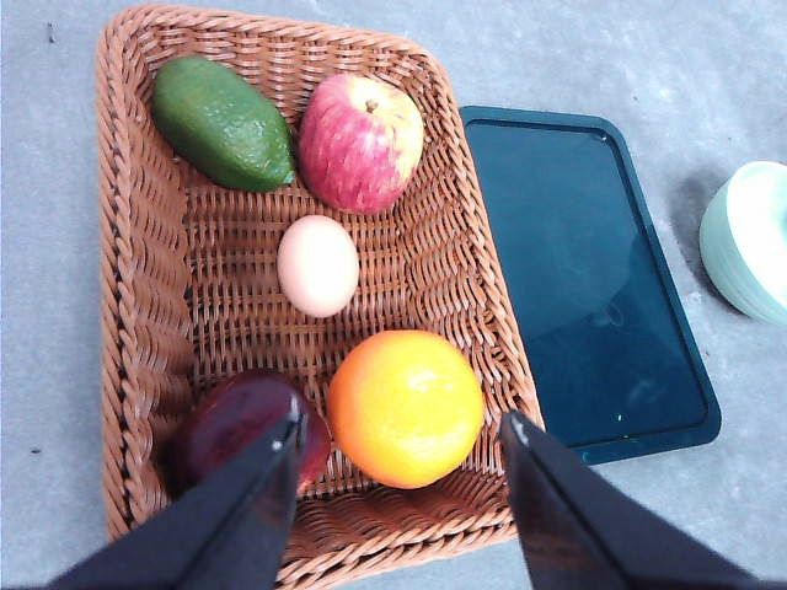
**Question:** If an outpainting tool extended the scene outward past the dark red fruit seen at (240, 419), away from the apple, which border would grow, left or right?
**Answer:** Left

**Question:** If the wrist camera were aimed at the avocado, which way should it pan to aim at the apple, left or right?
**Answer:** Right

**Question:** If the screen darkens row by row starting at the bottom, which of the dark red fruit seen at (240, 419) or the avocado goes dark first?
**Answer:** The dark red fruit

**Question:** Which way should the camera pan to bring the avocado to the centre of the view, left or right?
**Answer:** Left

